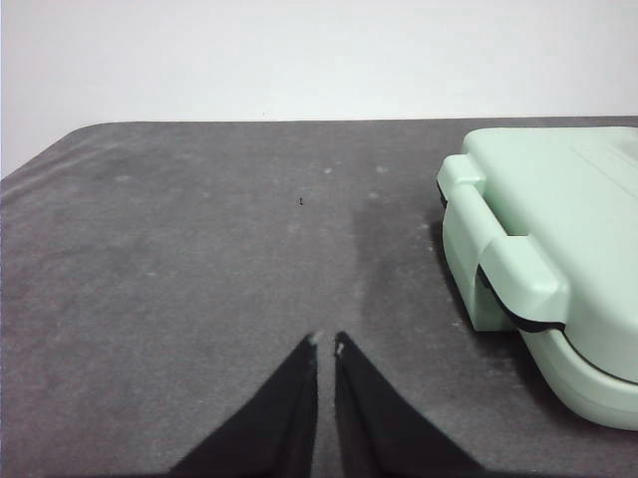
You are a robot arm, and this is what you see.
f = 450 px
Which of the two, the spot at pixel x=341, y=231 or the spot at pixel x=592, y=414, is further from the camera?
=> the spot at pixel x=341, y=231
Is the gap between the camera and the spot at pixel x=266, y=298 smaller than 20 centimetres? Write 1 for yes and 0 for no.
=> 0
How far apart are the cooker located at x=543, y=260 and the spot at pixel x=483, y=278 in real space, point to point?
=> 3.8 centimetres
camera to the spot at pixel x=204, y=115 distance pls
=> 69.3 centimetres
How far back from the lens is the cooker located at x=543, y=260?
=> 23.1 centimetres
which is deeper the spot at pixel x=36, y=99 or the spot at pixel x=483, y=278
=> the spot at pixel x=36, y=99
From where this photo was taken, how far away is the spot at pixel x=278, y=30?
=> 63.6 centimetres
